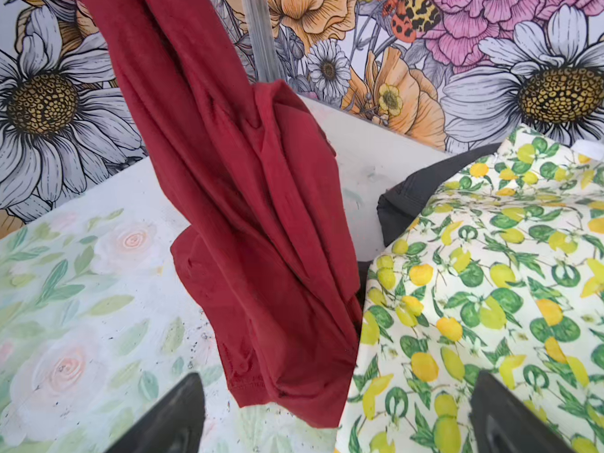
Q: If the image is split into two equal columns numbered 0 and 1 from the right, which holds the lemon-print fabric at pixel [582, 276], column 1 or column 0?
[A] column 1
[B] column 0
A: [B] column 0
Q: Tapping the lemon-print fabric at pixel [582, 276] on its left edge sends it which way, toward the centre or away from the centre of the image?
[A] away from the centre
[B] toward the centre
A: [A] away from the centre
